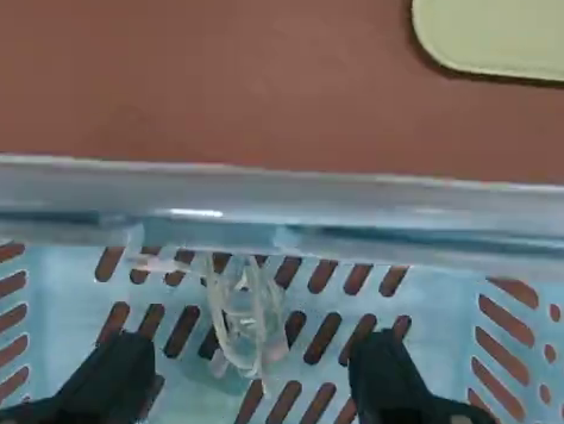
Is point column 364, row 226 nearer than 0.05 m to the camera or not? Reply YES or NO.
NO
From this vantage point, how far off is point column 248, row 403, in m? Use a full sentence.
The distance between the lens and point column 248, row 403 is 0.300 m.
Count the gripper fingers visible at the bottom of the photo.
There are two gripper fingers.
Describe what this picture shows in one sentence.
Two black gripper fingers are spread over a light blue slotted basket with a clear object and pale strands in it, on a reddish-brown surface with part of a pale yellow-green item at the top right.
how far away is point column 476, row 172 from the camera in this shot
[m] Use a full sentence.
The picture puts point column 476, row 172 at a depth of 0.270 m.
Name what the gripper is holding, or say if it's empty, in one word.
Nothing
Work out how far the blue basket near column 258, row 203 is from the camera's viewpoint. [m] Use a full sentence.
By my estimate, the blue basket near column 258, row 203 is 0.097 m from the camera.
